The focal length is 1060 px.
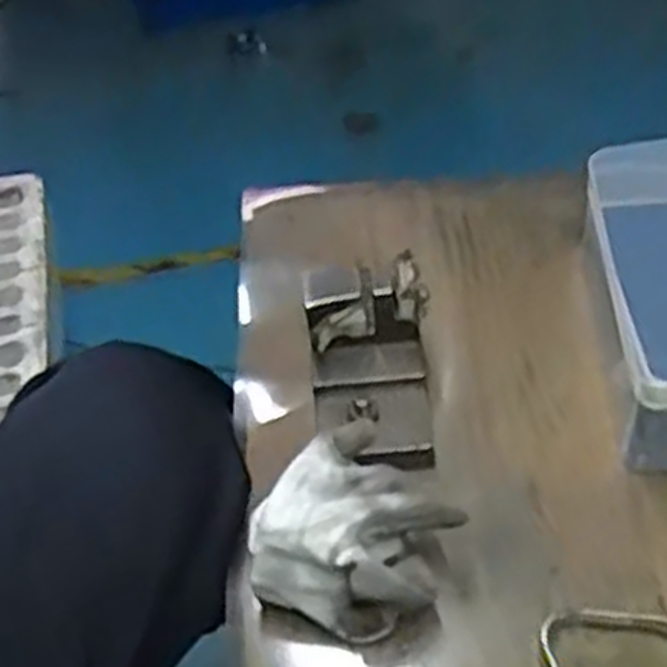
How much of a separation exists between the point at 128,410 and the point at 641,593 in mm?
270

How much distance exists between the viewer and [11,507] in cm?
50.3

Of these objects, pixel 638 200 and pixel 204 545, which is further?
pixel 638 200

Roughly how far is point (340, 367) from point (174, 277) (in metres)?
1.135

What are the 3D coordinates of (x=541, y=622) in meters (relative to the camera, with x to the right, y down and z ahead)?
(0.100, 0.139, 0.521)

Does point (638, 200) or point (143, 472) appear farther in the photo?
point (638, 200)

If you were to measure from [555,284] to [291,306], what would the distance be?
0.167 metres

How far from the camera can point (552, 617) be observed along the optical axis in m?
0.515

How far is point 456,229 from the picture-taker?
0.698 meters

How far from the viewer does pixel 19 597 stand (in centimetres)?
49.5

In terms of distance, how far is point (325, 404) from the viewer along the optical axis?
591mm

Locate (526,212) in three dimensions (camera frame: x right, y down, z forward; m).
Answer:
(0.127, -0.080, 0.705)

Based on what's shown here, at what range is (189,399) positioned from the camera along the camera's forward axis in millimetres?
545

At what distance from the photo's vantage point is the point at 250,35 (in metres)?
2.274

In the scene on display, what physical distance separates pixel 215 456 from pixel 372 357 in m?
0.112

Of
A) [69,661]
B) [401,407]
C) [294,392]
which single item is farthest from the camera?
[294,392]

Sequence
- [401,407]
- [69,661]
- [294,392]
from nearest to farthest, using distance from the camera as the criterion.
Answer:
1. [69,661]
2. [401,407]
3. [294,392]

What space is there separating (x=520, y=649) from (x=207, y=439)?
0.599 feet

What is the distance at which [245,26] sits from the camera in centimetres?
227.5

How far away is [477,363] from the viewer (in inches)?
24.82

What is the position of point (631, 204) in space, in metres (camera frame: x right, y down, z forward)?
(0.180, -0.078, 0.647)

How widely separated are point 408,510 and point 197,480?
11.1cm

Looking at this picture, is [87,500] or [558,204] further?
[558,204]
